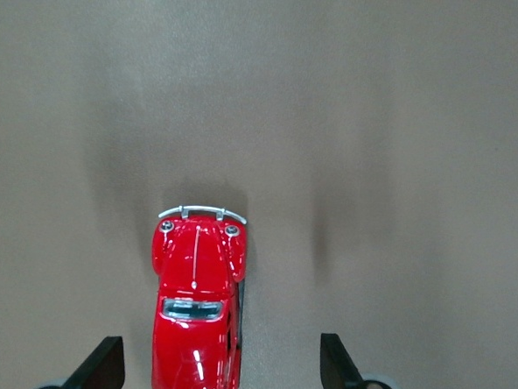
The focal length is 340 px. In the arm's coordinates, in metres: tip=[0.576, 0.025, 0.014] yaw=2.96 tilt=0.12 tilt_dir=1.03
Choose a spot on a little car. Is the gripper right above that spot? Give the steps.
Little car: at (194, 317)
Spot straight below the gripper: (223, 342)
Offset right in the image ≈ -0.011 m
Offset up in the image ≈ 0.020 m
Image right, in the arm's axes = (cos(yaw), sin(yaw)) = (cos(2.96), sin(2.96)) = (-0.984, 0.181)
Image up, in the arm's axes = (-sin(yaw), cos(yaw)) = (-0.181, -0.984)
Move = offset right * image right + offset up * image up = -0.011 * (-0.984, 0.181) + 0.020 * (-0.181, -0.984) = (0.007, -0.022) m
New position = tip + move = (0.576, 0.025) + (0.007, -0.022) = (0.583, 0.003) m
Distance to move = sqrt(0.007^2 + (-0.022)^2) = 0.023 m
Lined up (within 0.02 m)? 0.023 >= 0.02, so no
